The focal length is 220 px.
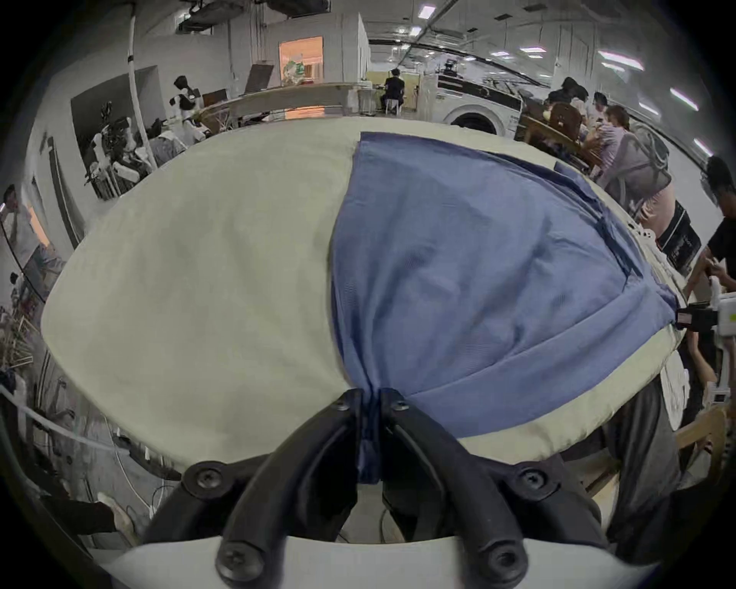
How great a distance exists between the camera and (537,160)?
53.4cm

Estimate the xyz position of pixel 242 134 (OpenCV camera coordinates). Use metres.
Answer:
(-0.468, -0.602, 0.580)

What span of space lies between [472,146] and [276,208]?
550mm

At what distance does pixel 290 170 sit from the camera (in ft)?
0.863

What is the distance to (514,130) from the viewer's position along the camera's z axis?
3.053ft

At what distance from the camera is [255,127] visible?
0.686 metres

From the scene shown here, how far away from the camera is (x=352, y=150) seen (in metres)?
0.322

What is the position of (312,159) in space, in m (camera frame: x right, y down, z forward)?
(-0.087, -0.212, 0.291)

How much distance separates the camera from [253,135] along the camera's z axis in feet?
1.674

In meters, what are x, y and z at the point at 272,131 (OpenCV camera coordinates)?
(-0.312, -0.533, 0.534)

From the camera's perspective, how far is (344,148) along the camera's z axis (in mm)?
330

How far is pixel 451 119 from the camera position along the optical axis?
0.968 m

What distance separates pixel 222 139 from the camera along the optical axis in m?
0.571
